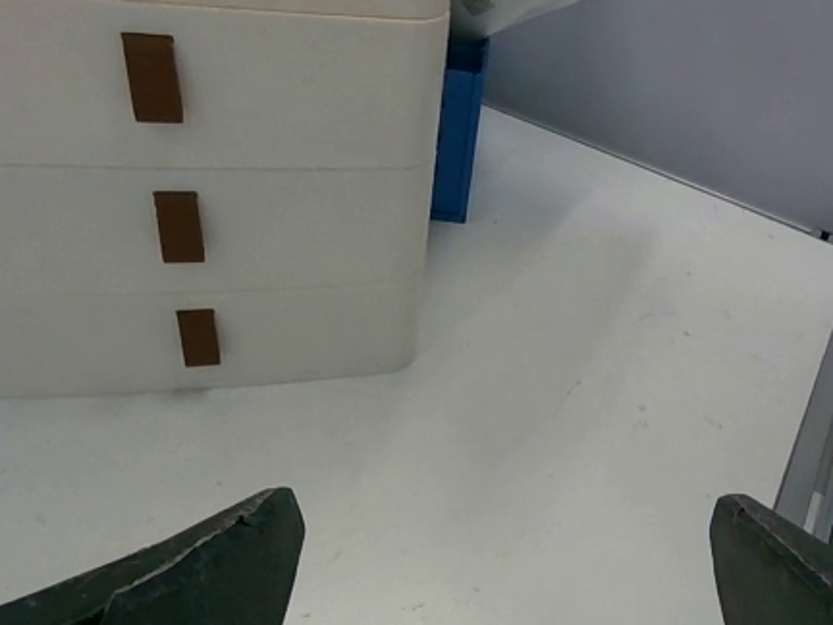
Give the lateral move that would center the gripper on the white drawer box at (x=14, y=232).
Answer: Left 24.9 centimeters.
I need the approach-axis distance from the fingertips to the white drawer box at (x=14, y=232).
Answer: Approximately 22.2 centimeters.
